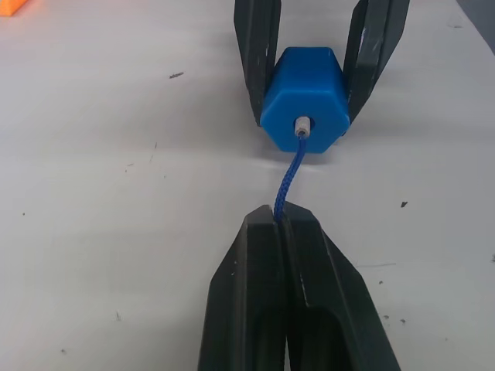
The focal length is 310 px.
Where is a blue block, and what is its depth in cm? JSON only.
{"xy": [306, 88], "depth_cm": 10.0}
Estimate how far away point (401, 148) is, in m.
0.123
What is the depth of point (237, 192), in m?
0.116
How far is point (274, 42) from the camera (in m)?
0.109
